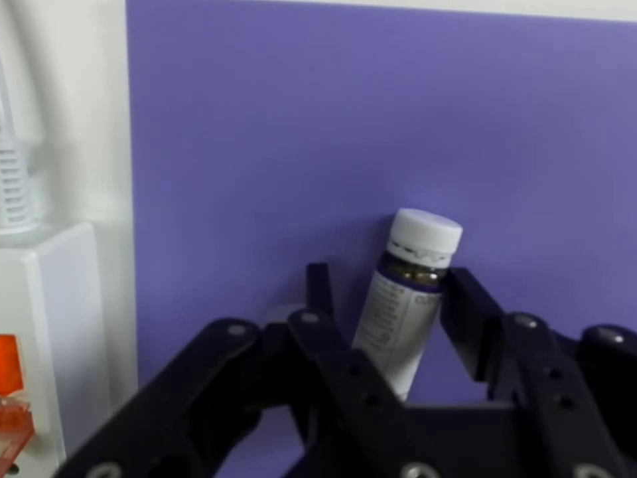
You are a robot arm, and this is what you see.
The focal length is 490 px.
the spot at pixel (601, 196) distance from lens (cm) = 17.3
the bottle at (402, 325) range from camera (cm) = 16.1
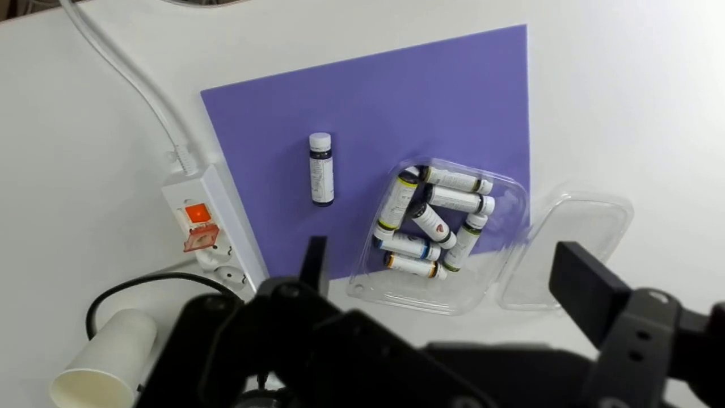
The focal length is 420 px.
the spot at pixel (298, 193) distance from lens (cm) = 47.3
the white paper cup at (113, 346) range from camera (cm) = 49.1
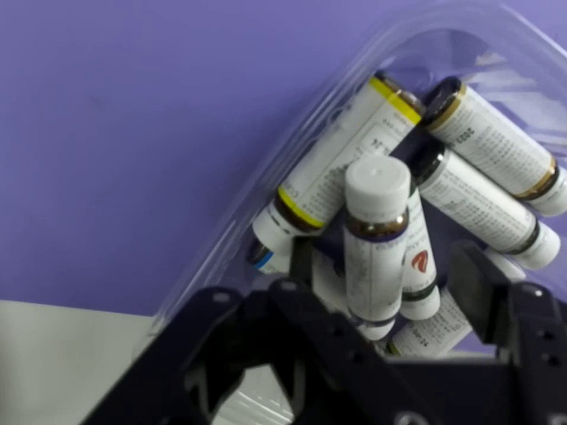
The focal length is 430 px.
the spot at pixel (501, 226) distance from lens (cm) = 18.6
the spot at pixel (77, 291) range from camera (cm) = 23.3
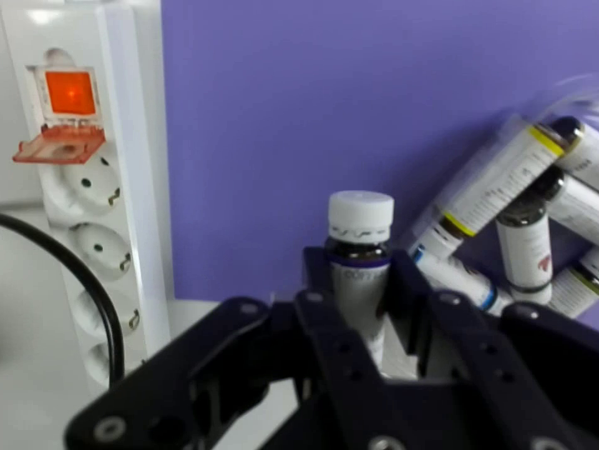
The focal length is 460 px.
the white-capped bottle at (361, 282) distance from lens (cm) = 15.9
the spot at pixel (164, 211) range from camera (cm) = 28.0
